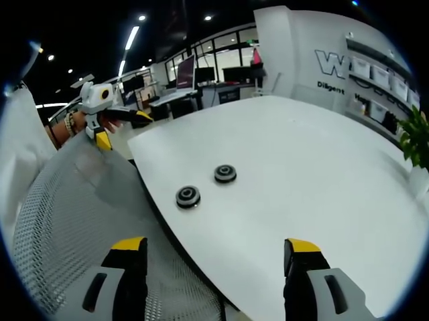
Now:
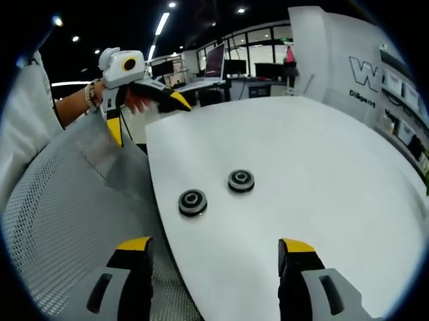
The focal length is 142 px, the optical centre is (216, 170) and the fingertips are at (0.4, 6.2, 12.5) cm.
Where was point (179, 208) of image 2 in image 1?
[177, 202]
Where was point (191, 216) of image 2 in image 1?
[188, 207]
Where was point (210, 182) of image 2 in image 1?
[199, 178]
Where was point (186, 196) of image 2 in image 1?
[182, 192]
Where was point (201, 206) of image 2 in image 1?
[196, 199]
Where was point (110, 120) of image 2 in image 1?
[99, 133]
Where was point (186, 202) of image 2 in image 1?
[182, 196]
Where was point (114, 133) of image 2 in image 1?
[105, 142]
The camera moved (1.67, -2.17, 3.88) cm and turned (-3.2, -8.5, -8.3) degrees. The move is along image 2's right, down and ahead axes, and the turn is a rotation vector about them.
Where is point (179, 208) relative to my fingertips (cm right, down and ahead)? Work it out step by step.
In image 1: (177, 202)
Lens distortion: small
With the camera's turn undone = (177, 202) rotated by (3.2, 8.5, 8.3) degrees = (196, 189)
Parallax in y = 189 − 208 = -19 px
Pixels from centre = 189 − 170 = 19 px
Depth = (focal length × move down − pixels from centre × move ahead) ÷ parallax = (142 × (-2.17) − 19 × 3.88) ÷ (-19) = (-308.14 − 73.72) ÷ (-19) = -381.86 ÷ (-19) = 20.1 cm
Right of the camera ≈ -5.4 cm
Down from the camera ≈ 5.8 cm
From the fingertips = (right, down, depth) − fingertips = (-5.4, 5.8, 20.1) − (0.4, 6.2, 12.5) = (-5.8, -0.4, 7.6) cm
Between the fingers? no
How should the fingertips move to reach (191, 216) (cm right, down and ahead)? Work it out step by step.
In image 1: (188, 207)
Lens distortion: small
With the camera's turn undone = (188, 207) rotated by (3.2, 8.5, 8.3) degrees = (205, 195)
Parallax in y = 195 − 216 = -21 px
Pixels from centre = 195 − 170 = 25 px
Depth = (focal length × move down − pixels from centre × move ahead) ÷ parallax = (142 × (-2.17) − 25 × 3.88) ÷ (-21) = (-308.14 − 97) ÷ (-21) = -405.14 ÷ (-21) = 19.3 cm
Right of the camera ≈ -3.6 cm
Down from the camera ≈ 6.6 cm
From the fingertips = (right, down, depth) − fingertips = (-3.6, 6.6, 19.3) − (0.4, 6.2, 12.5) = (-4.0, 0.4, 6.8) cm
Between the fingers? no
